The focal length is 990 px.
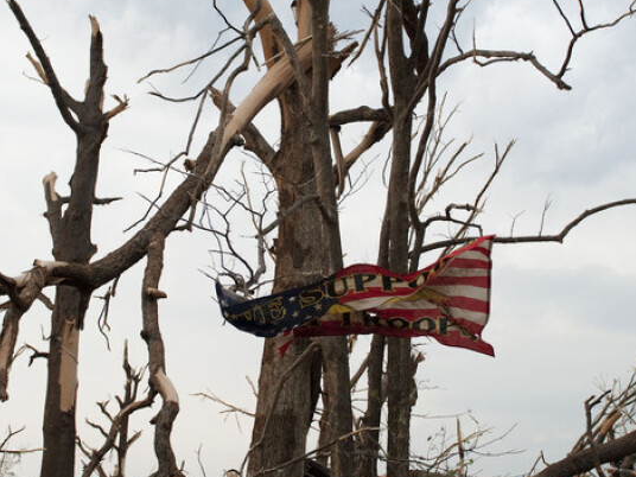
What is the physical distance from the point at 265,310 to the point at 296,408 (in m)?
2.09

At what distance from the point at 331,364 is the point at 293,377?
153 centimetres

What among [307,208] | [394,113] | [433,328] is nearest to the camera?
[433,328]

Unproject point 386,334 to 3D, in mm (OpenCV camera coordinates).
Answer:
(346, 483, 5059)

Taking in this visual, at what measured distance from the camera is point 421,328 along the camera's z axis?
195 inches

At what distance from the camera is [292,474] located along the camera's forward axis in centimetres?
657

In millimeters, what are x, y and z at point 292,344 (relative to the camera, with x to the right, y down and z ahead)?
(-179, 744, 7008)

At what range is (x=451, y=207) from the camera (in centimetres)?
623

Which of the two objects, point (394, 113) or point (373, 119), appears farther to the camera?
point (373, 119)

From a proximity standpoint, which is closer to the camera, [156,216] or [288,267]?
[156,216]

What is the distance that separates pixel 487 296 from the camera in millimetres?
4899

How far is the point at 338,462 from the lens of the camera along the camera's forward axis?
17.6 ft

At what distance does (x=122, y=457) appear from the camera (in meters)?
4.99

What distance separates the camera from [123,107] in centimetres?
813

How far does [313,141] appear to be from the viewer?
536 cm

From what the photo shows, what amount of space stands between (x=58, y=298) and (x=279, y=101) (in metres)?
2.28

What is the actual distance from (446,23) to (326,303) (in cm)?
197

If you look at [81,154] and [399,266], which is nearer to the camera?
[399,266]

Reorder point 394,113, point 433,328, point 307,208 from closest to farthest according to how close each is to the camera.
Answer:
point 433,328, point 394,113, point 307,208

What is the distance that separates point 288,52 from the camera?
529 centimetres

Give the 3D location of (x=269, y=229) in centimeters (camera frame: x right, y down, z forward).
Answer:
(-27, -5, 556)

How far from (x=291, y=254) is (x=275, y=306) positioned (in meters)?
2.37

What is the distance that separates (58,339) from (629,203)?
3.38 m
